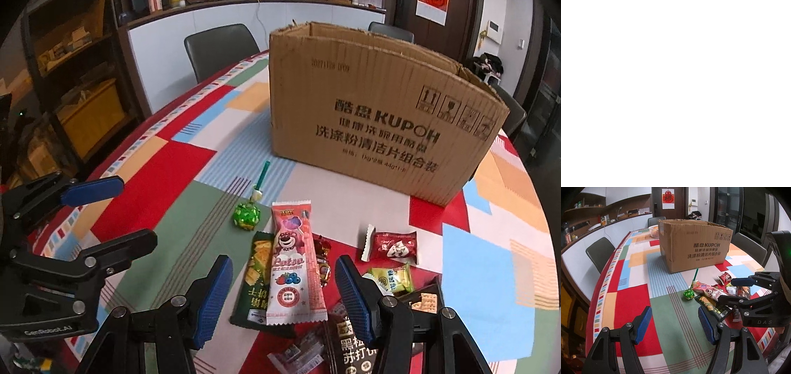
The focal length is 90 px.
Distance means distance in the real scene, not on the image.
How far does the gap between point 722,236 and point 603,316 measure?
1.371 ft

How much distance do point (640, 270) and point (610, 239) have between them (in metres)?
1.59

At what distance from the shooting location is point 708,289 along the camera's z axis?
0.21m

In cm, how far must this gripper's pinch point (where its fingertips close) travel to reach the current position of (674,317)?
6.0

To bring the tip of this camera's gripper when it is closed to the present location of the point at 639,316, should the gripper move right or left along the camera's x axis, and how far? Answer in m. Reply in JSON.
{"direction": "left", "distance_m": 0.040}

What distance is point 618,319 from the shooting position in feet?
0.54

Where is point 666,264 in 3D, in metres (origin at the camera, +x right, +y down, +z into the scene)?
(-0.030, -0.075, 0.316)

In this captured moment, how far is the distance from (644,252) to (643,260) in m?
0.09

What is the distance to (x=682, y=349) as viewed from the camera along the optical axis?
13.1 centimetres

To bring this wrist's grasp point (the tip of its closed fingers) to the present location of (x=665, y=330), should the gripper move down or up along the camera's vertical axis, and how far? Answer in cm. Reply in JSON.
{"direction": "down", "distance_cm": 5.6}

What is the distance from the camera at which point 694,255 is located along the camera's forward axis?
0.25m

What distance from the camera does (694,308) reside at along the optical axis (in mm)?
194

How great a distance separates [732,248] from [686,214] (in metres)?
2.16

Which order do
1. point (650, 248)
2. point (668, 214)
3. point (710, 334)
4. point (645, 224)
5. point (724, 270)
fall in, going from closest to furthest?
point (710, 334)
point (724, 270)
point (650, 248)
point (645, 224)
point (668, 214)

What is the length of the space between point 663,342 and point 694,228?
0.26 m

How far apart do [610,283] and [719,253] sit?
0.40m

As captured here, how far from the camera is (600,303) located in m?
0.19

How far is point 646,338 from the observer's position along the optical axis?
0.14 metres

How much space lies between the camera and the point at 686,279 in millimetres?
259

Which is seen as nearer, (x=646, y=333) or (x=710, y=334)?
(x=710, y=334)

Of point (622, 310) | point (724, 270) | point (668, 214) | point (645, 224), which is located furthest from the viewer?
point (668, 214)

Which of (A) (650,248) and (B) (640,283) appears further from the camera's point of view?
(A) (650,248)

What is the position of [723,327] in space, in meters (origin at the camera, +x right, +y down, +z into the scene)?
(0.047, 0.041, 0.068)

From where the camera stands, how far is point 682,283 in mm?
250

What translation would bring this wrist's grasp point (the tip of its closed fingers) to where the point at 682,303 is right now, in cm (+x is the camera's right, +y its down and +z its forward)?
(1.7, 0.8, 7.5)

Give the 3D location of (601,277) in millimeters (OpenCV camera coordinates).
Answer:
(-309, -32, 273)

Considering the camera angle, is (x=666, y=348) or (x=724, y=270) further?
(x=724, y=270)
